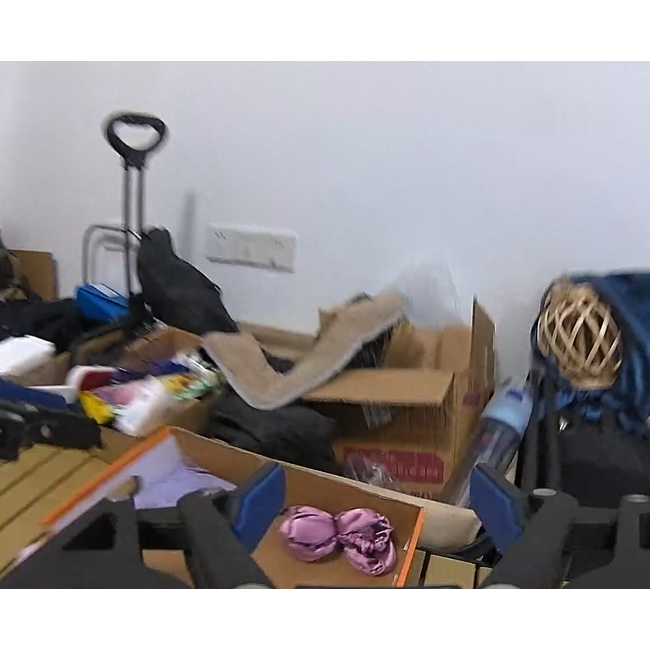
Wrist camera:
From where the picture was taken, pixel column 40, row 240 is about 52.4 in away.
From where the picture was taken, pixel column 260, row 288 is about 42.1 in away.
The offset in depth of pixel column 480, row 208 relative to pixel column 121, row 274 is -15.4 in.
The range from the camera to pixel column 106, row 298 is 45.5 in.
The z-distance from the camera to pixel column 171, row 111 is 40.7 in.
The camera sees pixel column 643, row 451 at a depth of 21.3 in.
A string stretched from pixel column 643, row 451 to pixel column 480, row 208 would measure 22.8 in.
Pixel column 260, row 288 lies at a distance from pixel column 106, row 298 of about 19.7 in.
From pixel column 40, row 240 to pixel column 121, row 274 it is 19.3 in.
